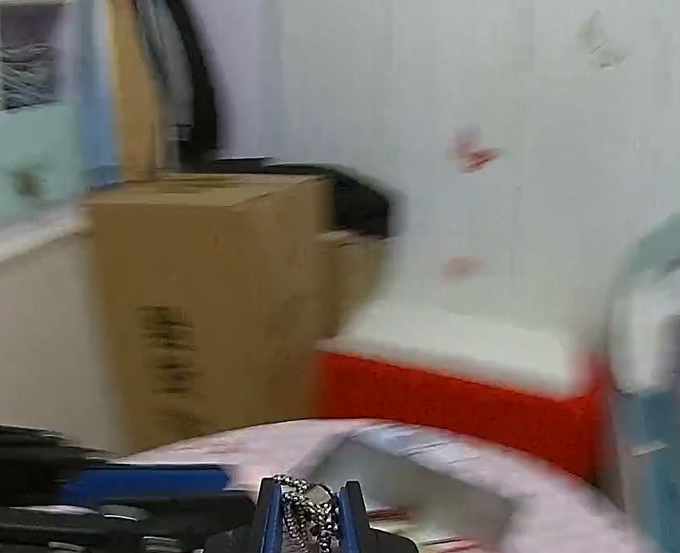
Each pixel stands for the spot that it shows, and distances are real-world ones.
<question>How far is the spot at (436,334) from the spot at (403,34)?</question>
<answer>85.6 cm</answer>
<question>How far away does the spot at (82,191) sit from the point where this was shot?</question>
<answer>106.8 cm</answer>
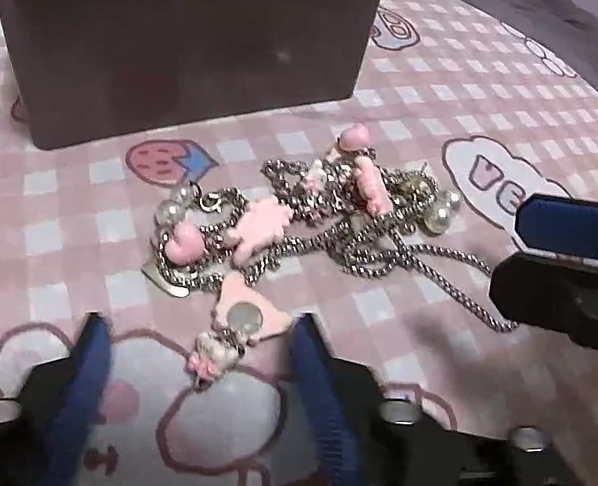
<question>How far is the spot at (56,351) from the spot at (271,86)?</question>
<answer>12.6 cm</answer>
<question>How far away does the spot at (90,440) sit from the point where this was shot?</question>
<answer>10.1 cm</answer>
